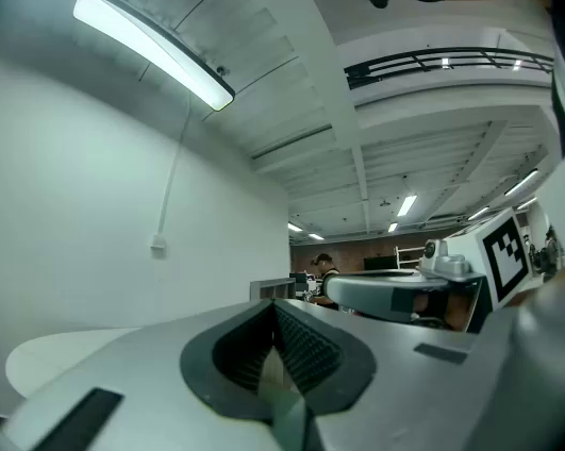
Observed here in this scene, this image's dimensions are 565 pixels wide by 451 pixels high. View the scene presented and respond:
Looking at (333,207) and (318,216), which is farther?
(318,216)

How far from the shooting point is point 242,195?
185.7 centimetres

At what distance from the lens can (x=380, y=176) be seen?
8.359ft

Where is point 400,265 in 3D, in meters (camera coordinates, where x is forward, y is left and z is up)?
(5.308, -4.472, -1.518)

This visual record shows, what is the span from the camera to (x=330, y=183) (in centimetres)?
285.9

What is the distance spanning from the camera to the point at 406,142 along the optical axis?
169.0 cm

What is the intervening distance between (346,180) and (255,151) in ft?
5.569

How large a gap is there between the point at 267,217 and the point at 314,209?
1.853 m

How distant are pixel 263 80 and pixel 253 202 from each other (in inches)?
53.55

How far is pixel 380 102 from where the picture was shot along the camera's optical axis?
47.24 inches

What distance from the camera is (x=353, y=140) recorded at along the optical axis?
1476 mm

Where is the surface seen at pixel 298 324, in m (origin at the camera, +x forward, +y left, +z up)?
(0.079, -0.009, -0.053)

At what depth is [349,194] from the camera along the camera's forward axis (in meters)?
3.277

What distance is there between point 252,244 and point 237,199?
0.564 m

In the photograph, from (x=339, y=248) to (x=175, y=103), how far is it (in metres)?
6.083

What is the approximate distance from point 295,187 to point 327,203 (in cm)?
111.7

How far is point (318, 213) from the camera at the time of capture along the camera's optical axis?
424.8 cm

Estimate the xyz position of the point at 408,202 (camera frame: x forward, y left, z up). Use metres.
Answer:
(2.649, -2.400, 0.423)

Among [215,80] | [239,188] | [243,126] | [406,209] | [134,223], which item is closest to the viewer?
[215,80]

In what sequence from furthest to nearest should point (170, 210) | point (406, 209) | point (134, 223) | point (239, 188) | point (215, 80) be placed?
point (406, 209) > point (239, 188) > point (170, 210) > point (134, 223) > point (215, 80)

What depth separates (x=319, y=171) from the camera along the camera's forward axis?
2519mm

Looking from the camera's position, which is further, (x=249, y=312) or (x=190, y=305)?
(x=190, y=305)

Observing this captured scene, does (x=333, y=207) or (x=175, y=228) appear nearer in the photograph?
(x=175, y=228)
